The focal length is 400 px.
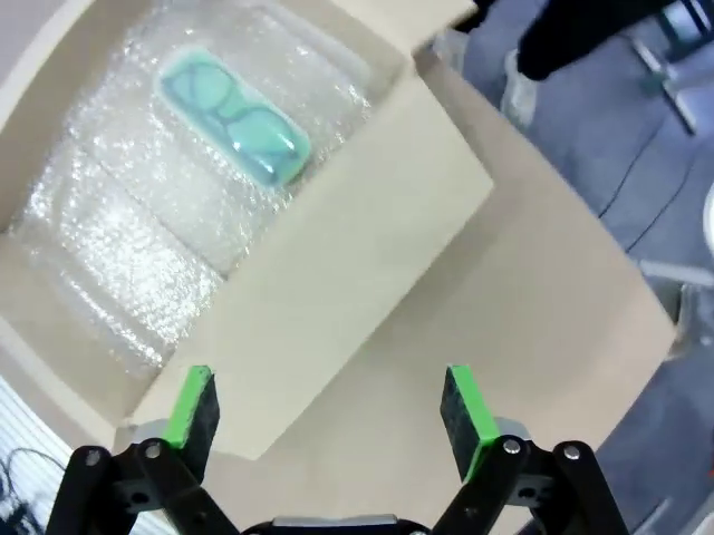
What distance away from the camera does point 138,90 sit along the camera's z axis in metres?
0.322

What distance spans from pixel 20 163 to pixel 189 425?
0.359 meters

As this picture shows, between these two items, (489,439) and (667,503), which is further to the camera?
(667,503)

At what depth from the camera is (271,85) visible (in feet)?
1.087

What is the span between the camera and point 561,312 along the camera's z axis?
0.388 metres

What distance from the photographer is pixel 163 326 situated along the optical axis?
35.5cm

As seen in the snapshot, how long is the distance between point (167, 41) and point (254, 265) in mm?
254

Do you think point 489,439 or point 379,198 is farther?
point 379,198

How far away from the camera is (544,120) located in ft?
4.006

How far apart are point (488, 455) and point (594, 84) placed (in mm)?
1595

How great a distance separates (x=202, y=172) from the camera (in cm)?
34.0

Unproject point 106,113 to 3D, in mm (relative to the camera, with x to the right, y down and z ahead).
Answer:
(-249, -161, 322)

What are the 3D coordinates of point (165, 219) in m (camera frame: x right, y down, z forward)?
(-0.178, -0.052, 0.343)

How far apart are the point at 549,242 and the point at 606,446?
61.05 inches

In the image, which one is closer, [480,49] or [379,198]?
[379,198]

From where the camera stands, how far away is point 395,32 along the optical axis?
25.1 centimetres

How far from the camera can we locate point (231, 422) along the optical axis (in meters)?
0.315

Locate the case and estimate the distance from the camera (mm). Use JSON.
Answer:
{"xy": [235, 117], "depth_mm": 308}
